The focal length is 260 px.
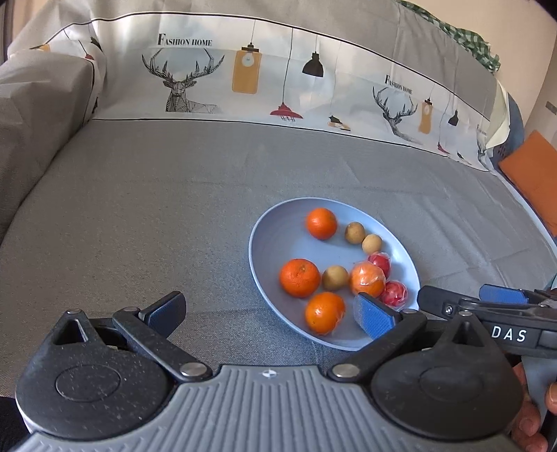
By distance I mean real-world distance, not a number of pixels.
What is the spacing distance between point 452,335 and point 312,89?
0.65 metres

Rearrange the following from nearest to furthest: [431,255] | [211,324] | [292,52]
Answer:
[211,324]
[431,255]
[292,52]

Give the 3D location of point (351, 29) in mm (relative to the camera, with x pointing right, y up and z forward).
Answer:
(209, 536, 503)

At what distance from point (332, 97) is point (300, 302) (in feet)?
1.88

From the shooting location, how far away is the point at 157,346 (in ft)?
0.23

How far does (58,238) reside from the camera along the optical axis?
0.21 meters

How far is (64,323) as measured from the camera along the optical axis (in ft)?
0.23

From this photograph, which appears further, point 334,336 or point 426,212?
point 426,212

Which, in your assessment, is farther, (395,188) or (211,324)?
(395,188)

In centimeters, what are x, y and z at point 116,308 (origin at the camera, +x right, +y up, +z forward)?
(-13.4, -6.6, 19.0)

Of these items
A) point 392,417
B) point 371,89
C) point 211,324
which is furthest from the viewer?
point 371,89

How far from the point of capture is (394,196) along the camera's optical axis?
431 millimetres

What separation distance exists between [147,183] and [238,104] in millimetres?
333

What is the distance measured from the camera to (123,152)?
34.1cm

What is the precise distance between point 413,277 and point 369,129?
0.50 meters

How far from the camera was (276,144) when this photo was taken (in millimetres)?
456

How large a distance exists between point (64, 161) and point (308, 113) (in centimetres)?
53.7

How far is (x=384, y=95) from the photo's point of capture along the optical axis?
0.63 metres

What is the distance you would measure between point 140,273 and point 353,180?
0.36 metres

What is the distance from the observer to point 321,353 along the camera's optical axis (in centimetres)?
21.0

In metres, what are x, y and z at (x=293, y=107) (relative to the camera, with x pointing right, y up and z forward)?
(0.055, 0.306, 0.584)

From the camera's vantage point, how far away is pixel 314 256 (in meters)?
0.29

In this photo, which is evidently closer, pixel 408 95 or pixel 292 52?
pixel 292 52
